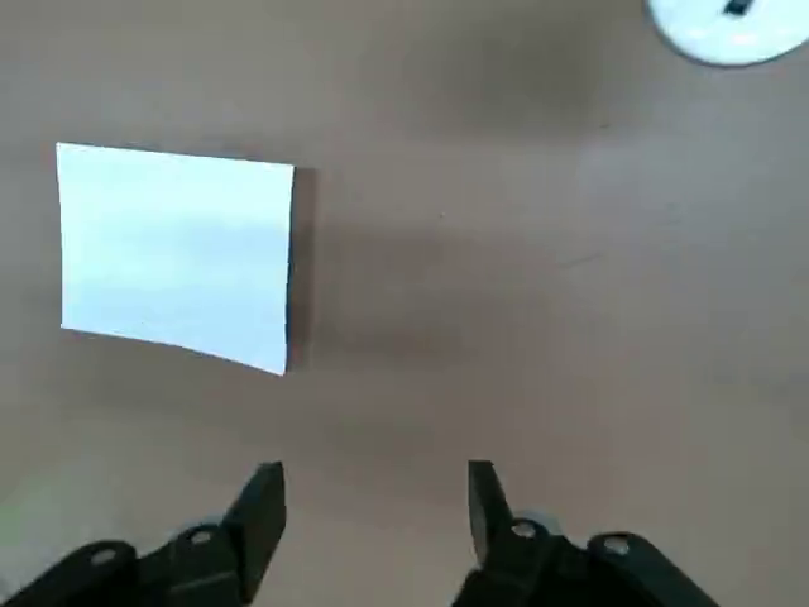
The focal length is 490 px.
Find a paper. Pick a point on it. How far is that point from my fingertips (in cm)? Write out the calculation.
Where the fingertips would meet: at (379, 477), depth ~ 15.6 cm
Paper: at (175, 240), depth ~ 51.5 cm
Ahead = object depth - fingertip depth = 51.5 - 15.6 = 35.9 cm
Right of the fingertips ~ -23.6 cm
Down from the fingertips ~ -12.3 cm
Distance = sqrt(ahead**2 + right**2 + down**2) = sqrt(35.9**2 + (-23.6)**2 + (-12.3)**2) = 44.7 cm
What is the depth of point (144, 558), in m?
0.104
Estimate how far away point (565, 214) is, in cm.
41.0
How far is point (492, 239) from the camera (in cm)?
43.0
